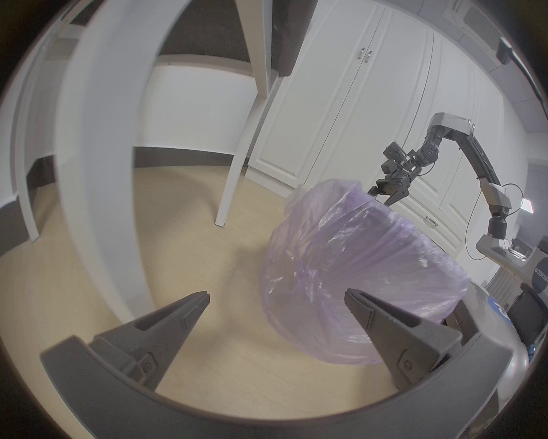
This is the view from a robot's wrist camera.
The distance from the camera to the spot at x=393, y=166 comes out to 32.4 cm.
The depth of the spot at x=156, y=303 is 17.0 cm.
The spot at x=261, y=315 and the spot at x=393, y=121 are 102.5 cm apart.
